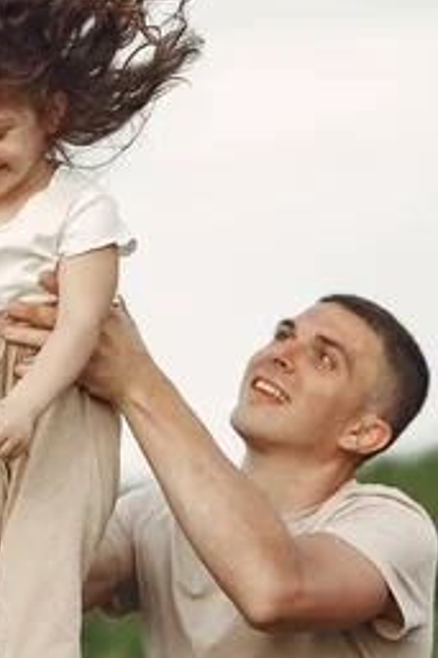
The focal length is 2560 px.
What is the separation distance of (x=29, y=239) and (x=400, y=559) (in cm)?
94

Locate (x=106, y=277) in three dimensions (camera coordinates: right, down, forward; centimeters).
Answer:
(-18, -8, 419)

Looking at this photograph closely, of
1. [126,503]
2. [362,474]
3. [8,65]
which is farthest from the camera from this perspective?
[362,474]

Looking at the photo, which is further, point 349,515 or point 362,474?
point 362,474

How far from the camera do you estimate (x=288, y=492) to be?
189 inches

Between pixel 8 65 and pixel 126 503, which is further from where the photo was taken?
pixel 126 503

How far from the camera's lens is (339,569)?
4.44m

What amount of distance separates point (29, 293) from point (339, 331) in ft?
2.69

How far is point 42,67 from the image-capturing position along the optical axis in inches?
164

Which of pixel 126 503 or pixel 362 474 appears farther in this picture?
pixel 362 474

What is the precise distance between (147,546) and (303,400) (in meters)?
0.42

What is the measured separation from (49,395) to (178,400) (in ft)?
1.54

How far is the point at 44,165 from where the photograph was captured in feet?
14.0

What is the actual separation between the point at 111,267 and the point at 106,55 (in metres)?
0.36

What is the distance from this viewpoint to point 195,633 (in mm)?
4650

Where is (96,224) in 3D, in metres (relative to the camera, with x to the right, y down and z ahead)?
(-0.20, -0.17, 4.17)

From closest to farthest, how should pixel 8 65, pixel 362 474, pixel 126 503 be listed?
pixel 8 65
pixel 126 503
pixel 362 474

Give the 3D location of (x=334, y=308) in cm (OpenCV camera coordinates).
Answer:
(22, -4, 491)

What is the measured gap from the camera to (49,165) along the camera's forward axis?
427 cm

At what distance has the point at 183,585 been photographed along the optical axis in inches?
186

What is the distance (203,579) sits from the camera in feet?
15.4

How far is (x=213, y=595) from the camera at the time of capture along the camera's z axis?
4669 mm

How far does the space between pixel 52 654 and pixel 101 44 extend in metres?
1.01
